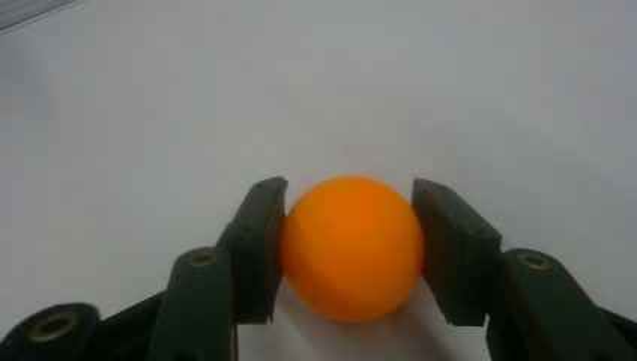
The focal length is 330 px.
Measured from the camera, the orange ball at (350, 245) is 7.1 centimeters away.
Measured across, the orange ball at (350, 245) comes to 3.5 centimeters.
